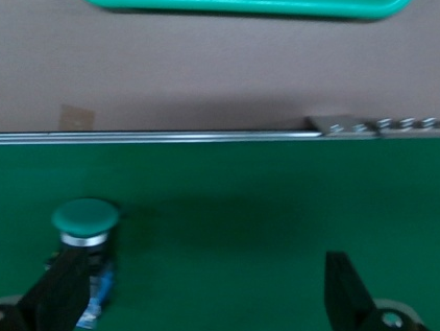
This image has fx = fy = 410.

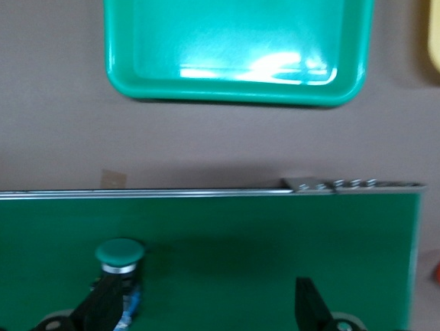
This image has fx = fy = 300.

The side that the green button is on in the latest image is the left.
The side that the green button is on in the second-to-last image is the left.
